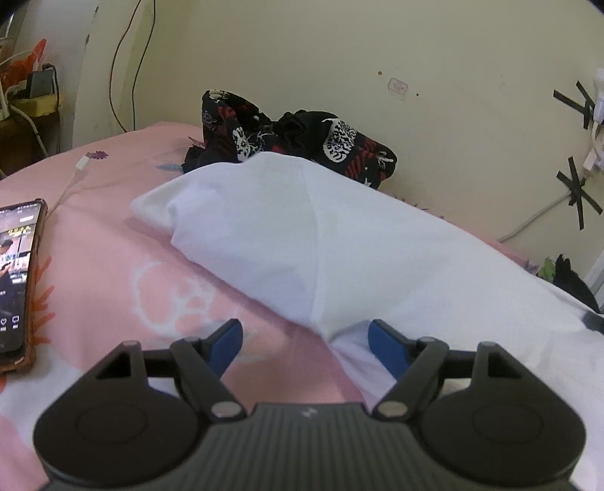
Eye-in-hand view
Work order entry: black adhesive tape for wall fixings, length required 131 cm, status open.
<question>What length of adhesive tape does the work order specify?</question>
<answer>131 cm</answer>
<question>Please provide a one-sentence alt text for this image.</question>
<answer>A black gripper with blue-tipped jaws reaches toward a white cloth on a pink patterned sheet, with a smartphone at the left.</answer>
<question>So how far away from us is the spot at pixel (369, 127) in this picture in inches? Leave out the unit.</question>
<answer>19.0</answer>
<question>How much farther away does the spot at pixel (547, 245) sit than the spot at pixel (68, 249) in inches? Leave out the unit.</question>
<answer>14.6</answer>
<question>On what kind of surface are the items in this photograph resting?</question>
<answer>A pink patterned bedsheet</answer>
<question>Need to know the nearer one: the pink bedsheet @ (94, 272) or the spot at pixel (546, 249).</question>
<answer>pink bedsheet @ (94, 272)</answer>
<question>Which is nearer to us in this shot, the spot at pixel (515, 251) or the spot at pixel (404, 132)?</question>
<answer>spot at pixel (404, 132)</answer>
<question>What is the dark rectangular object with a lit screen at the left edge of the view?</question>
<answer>It is a smartphone.</answer>
